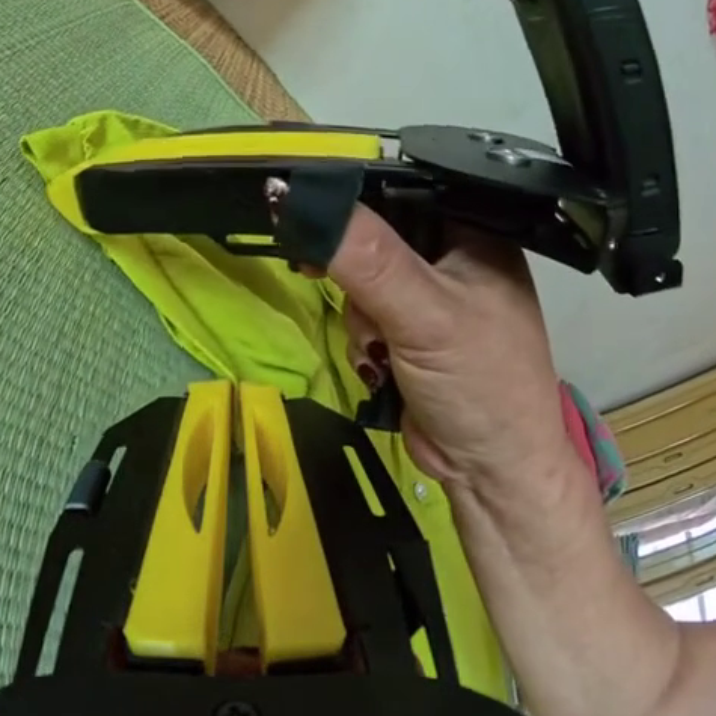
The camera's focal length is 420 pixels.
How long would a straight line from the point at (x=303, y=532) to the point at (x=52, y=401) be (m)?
0.129 m
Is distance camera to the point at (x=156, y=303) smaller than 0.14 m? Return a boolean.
False
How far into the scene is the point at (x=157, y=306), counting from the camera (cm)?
20.3 cm
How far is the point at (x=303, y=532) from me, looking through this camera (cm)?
7.8 cm
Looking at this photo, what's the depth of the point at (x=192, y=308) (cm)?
21.6 cm
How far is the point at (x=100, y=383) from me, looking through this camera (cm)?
16.6 cm
